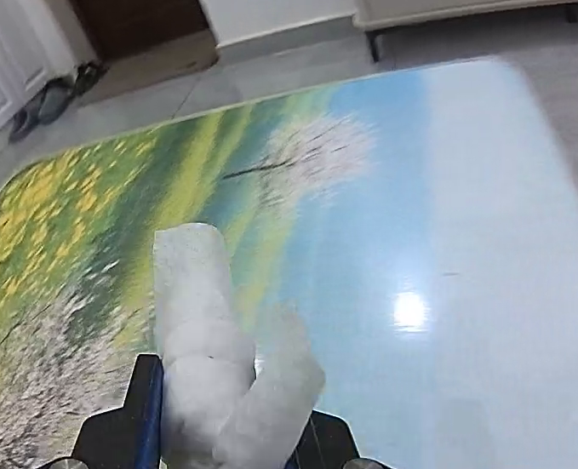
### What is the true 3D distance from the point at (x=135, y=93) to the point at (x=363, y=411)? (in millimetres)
2228 millimetres.

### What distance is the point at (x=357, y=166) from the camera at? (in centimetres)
37.7 centimetres.

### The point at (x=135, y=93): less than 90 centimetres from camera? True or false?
False.

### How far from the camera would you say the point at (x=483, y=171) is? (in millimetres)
328 millimetres.

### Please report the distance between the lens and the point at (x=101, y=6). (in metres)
2.594 metres.

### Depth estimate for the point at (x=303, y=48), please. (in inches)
76.7 inches.

